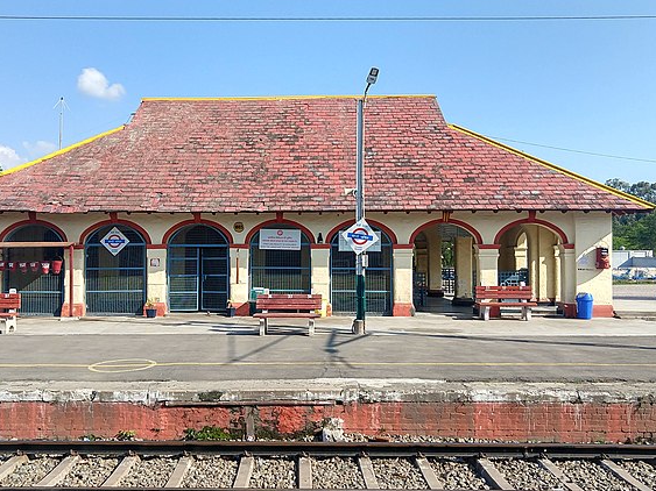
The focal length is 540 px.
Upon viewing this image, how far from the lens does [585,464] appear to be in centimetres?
661

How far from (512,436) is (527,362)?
8.32 ft

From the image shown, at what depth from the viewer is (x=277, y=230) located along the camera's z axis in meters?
17.0

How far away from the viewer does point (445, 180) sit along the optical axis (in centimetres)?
1743

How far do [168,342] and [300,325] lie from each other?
415cm

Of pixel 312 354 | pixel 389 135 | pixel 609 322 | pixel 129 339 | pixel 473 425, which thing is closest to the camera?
pixel 473 425

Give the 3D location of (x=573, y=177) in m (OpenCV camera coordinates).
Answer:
(7.86, -2.20, 17.77)

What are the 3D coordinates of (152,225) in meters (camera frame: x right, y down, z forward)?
(-5.63, -0.66, 16.85)

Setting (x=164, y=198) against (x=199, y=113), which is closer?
(x=164, y=198)

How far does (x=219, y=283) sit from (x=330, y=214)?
14.1ft

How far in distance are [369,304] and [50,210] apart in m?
10.4

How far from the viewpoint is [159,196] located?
16690mm

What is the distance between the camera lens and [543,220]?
1725 cm

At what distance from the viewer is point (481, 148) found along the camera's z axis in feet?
62.4

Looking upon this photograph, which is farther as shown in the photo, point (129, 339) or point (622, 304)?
point (622, 304)

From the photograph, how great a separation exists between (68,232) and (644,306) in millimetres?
20591

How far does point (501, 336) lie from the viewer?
507 inches

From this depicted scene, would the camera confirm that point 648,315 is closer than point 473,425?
No

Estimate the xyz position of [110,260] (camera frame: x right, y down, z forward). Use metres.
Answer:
(-7.08, 0.47, 17.03)

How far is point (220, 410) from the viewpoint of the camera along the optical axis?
281 inches

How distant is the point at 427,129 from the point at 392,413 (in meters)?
14.5

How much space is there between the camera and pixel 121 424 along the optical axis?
7.10m

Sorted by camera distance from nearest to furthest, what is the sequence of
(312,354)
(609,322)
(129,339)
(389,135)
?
(312,354)
(129,339)
(609,322)
(389,135)
